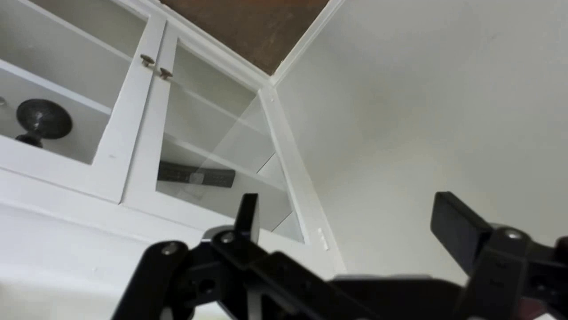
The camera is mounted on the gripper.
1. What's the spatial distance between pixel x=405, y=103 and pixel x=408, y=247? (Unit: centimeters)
36.5 centimeters
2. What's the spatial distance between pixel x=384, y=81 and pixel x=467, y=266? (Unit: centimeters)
86.6 centimeters
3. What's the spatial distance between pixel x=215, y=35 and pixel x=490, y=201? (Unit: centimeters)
118.0 centimeters
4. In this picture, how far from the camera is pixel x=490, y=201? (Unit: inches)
23.7 inches
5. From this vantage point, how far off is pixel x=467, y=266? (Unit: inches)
5.2 inches
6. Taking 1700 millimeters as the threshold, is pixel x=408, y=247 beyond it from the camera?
nope
